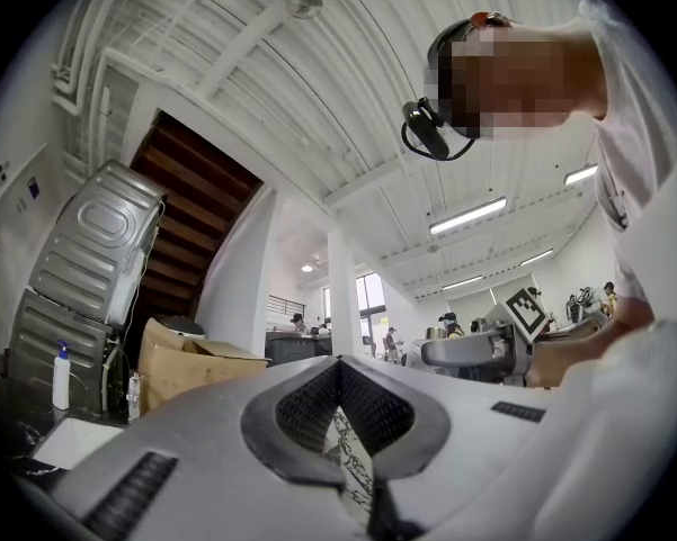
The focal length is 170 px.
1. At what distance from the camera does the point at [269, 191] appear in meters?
1.82
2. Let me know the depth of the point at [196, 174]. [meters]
1.28
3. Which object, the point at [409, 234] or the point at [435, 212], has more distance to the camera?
point at [409, 234]
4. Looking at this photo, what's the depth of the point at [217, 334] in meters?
1.32
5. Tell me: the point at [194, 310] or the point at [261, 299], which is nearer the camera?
point at [261, 299]
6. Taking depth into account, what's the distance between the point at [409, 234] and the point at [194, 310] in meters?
3.69
